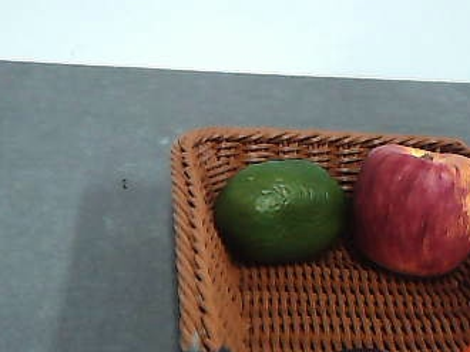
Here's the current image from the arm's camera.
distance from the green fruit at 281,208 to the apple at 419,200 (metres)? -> Approx. 0.071m
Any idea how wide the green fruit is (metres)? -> Approx. 0.074m
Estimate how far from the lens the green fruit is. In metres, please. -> Approx. 0.345m
